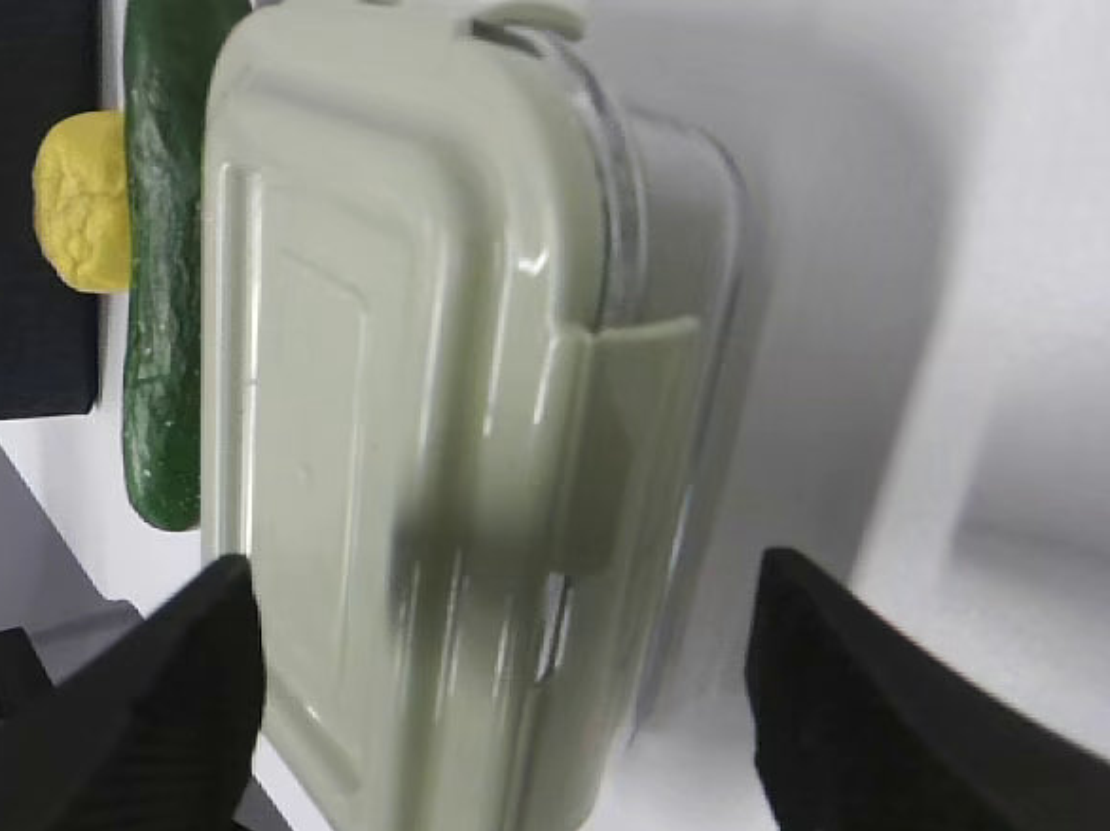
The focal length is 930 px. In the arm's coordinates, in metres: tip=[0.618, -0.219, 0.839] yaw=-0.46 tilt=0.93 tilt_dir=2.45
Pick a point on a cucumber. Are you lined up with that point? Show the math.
Cucumber: at (173, 36)
Where the gripper would land if it went straight down: (539, 600)
Error right in the picture ≈ -0.169 m
Error up in the picture ≈ 0.093 m
Picture right, in the arm's axes = (cos(yaw), sin(yaw)) = (cos(-0.46), sin(-0.46)) = (0.896, -0.444)
Picture up, in the arm's axes = (-sin(yaw), cos(yaw)) = (0.444, 0.896)
Move = error right × picture right + error up × picture up = -0.169 × (0.896, -0.444) + 0.093 × (0.444, 0.896) = (-0.110, 0.158) m
Target = tip + move = (0.618, -0.219) + (-0.110, 0.158) = (0.508, -0.061) m
Length of the move = √((-0.110)² + 0.158²) = 0.193 m
Lined up (within 0.02 m)? 0.193 ≥ 0.02, so no
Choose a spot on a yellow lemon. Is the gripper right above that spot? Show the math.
Yellow lemon: at (80, 209)
Where the gripper would land if it went straight down: (539, 600)
Error right in the picture ≈ -0.248 m
Error up in the picture ≈ 0.048 m
Picture right, in the arm's axes = (cos(yaw), sin(yaw)) = (cos(-0.46), sin(-0.46)) = (0.896, -0.444)
Picture up, in the arm's axes = (-sin(yaw), cos(yaw)) = (0.444, 0.896)
Move = error right × picture right + error up × picture up = -0.248 × (0.896, -0.444) + 0.048 × (0.444, 0.896) = (-0.201, 0.153) m
Target = tip + move = (0.618, -0.219) + (-0.201, 0.153) = (0.417, -0.066) m
Length of the move = √((-0.201)² + 0.153²) = 0.253 m
Lined up (within 0.02 m)? 0.253 ≥ 0.02, so no
